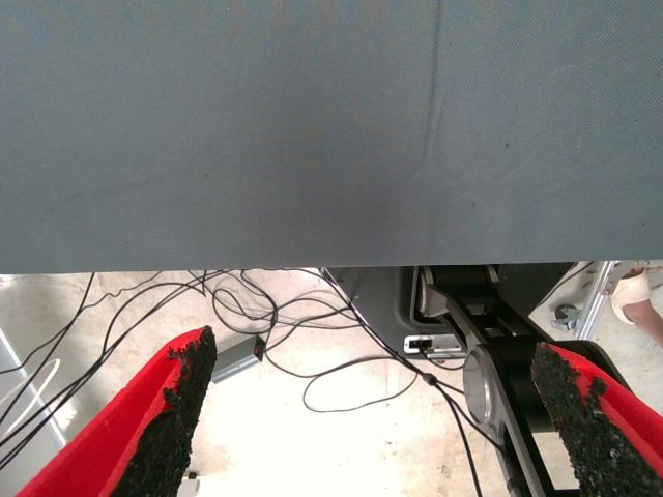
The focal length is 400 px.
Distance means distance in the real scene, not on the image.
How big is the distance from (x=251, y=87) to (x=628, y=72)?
0.20 meters

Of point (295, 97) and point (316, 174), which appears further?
point (316, 174)

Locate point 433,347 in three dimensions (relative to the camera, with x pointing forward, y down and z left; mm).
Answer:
(1043, 246, -246)

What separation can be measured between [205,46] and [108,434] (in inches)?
7.32

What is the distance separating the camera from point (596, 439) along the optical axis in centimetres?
7.5

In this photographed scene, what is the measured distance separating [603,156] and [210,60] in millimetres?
221

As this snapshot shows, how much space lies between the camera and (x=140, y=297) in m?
1.26

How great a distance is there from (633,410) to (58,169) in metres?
0.27

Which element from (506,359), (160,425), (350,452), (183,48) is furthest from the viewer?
(350,452)

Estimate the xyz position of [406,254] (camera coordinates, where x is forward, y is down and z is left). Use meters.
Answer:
(0.256, 0.001, -0.043)

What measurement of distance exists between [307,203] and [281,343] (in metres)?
1.27

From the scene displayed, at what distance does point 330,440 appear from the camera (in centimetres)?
171.9

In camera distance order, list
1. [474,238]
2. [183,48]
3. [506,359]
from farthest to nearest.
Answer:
[506,359], [474,238], [183,48]

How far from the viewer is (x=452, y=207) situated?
0.24m

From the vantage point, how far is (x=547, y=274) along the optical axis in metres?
0.93

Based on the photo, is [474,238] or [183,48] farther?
[474,238]

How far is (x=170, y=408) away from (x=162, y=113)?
0.18 meters

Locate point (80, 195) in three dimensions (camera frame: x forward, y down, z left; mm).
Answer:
(229, -33, 148)

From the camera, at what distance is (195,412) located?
0.271ft

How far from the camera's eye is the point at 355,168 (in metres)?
0.23

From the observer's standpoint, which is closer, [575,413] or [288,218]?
[575,413]

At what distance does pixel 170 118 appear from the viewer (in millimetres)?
210

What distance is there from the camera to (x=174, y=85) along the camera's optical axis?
20.2 centimetres
